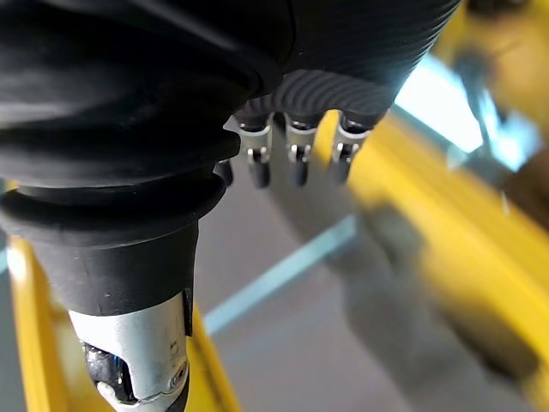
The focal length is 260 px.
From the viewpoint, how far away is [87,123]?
45mm

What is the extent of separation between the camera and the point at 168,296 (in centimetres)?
7.2

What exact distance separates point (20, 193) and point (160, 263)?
0.108ft

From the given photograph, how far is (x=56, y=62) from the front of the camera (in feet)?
0.126

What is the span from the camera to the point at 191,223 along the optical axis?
65mm

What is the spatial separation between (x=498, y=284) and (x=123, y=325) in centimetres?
40.0

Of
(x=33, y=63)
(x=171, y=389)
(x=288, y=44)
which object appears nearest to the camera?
(x=33, y=63)

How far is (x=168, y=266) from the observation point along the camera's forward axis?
68mm

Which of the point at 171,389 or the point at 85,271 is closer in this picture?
the point at 85,271

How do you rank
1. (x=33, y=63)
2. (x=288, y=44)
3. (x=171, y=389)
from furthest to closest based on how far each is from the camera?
(x=171, y=389), (x=288, y=44), (x=33, y=63)

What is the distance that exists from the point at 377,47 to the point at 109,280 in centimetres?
8.9

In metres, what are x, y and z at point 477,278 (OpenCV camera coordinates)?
(0.267, 0.079, 0.332)

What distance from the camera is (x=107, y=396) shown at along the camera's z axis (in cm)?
7.8

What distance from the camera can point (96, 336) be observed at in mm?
69

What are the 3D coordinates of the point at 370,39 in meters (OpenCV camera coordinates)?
(0.026, -0.045, 0.065)

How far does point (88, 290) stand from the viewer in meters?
0.063

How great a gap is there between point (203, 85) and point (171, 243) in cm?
3.7

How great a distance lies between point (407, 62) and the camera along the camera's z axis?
0.249ft

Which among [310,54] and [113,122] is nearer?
[113,122]

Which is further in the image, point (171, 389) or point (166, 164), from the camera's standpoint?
point (171, 389)

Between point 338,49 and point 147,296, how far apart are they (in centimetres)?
8.0

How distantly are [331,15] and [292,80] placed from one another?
0.79 inches

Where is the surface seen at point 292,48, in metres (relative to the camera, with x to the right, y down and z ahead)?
(0.006, -0.040, 0.062)
